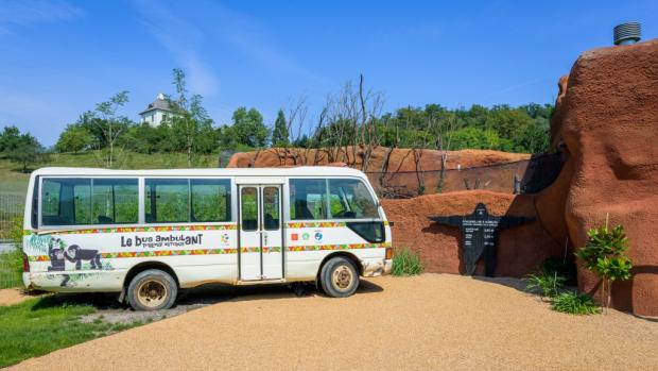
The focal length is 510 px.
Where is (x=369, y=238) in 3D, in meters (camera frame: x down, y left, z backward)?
(0.95, -0.73, -9.06)

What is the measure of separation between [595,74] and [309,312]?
233 inches

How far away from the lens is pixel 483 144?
39344mm

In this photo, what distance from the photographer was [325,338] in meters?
6.27

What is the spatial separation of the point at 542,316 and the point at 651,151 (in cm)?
296

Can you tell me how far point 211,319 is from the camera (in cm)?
727

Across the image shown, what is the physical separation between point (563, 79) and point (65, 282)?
460 inches

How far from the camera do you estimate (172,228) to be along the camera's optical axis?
812 centimetres

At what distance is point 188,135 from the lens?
57.0 feet

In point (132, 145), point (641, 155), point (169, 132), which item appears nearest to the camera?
point (641, 155)

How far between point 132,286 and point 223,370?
345cm

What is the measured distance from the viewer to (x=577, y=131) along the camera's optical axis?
27.6 feet

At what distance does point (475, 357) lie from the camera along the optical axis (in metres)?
5.52

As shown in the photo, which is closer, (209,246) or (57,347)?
(57,347)

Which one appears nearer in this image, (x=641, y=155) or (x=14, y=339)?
(x=14, y=339)

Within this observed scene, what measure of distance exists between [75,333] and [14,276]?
18.6 feet

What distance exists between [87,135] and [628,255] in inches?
1361

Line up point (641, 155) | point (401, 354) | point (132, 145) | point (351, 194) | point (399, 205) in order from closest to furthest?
point (401, 354) < point (641, 155) < point (351, 194) < point (399, 205) < point (132, 145)

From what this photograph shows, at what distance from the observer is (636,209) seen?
7.69m

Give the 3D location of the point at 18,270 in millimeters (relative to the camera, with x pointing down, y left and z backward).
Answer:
(1757, 6422, -10516)

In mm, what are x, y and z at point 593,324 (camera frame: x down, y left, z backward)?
(1904, -3626, -6961)

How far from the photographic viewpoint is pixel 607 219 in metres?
7.86

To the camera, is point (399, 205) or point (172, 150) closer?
point (399, 205)
